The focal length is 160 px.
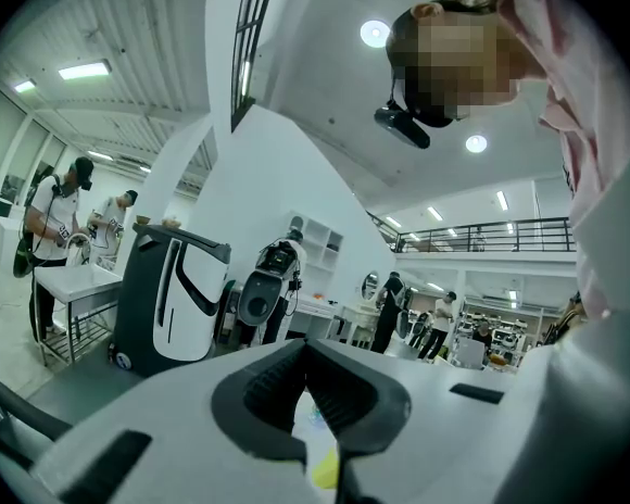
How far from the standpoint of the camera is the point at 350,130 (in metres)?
4.593

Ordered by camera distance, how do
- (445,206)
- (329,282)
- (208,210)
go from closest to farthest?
1. (208,210)
2. (329,282)
3. (445,206)

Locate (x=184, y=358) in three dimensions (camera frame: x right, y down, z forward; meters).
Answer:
(-0.813, 0.672, 0.728)

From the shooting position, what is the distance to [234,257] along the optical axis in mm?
2069

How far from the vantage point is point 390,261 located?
11.220 ft

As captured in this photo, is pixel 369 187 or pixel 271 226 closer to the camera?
pixel 271 226

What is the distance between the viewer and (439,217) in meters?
6.153

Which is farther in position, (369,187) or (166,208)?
(369,187)

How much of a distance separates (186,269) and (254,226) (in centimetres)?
148.1

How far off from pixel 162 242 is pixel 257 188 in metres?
1.746

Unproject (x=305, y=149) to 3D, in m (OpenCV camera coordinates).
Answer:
(-0.138, -1.790, 2.610)

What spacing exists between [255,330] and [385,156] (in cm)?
633.6

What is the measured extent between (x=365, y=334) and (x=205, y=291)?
2.645 m

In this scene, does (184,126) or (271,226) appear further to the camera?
(271,226)

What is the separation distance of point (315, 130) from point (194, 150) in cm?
491.9

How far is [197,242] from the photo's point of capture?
0.852 meters

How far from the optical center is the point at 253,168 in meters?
2.231

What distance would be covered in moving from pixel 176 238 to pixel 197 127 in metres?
1.245

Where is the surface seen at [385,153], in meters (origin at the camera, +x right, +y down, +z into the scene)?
(2.438, -3.386, 5.038)

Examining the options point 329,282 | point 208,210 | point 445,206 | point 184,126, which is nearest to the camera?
point 184,126

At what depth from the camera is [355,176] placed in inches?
249.05

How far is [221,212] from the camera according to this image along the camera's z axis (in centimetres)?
202.3

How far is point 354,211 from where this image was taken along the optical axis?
2.969 m
